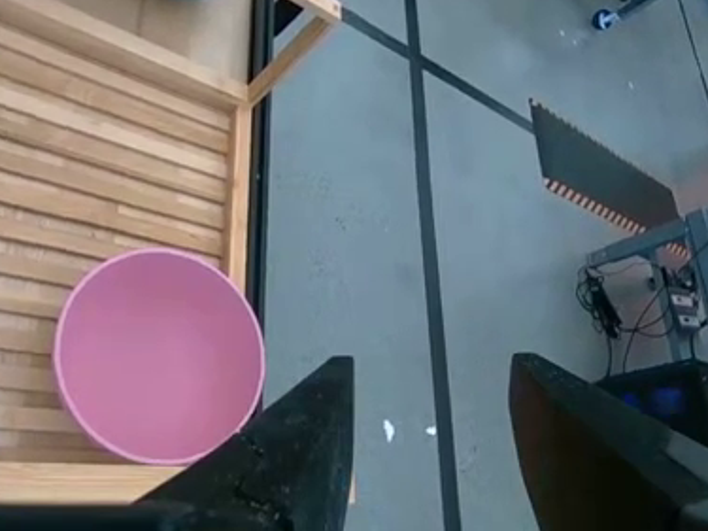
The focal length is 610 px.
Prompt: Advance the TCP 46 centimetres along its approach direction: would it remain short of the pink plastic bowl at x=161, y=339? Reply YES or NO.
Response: NO

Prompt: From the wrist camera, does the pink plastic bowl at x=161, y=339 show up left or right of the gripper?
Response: Left

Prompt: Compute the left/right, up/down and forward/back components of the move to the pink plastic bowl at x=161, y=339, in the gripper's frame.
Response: 17.3 centimetres to the left, 15.7 centimetres down, 33.0 centimetres forward

